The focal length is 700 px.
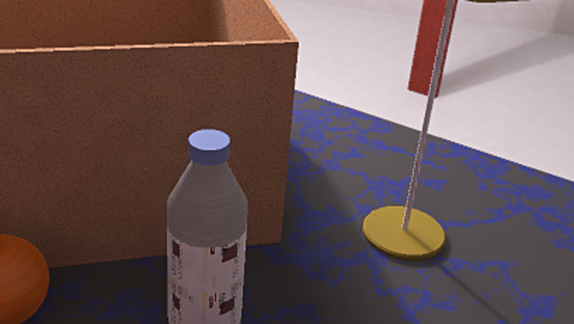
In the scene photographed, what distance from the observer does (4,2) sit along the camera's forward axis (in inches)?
35.55

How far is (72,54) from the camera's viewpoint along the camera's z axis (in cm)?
55.7

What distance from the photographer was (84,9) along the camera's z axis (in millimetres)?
936

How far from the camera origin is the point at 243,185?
672 mm

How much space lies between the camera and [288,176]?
2.714 ft

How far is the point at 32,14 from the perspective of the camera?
3.023ft

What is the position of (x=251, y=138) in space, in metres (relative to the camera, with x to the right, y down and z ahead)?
(-0.033, -0.022, 0.646)

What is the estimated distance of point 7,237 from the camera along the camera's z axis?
586mm

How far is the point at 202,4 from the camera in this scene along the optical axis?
0.977 m

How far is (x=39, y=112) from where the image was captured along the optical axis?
57.7 centimetres
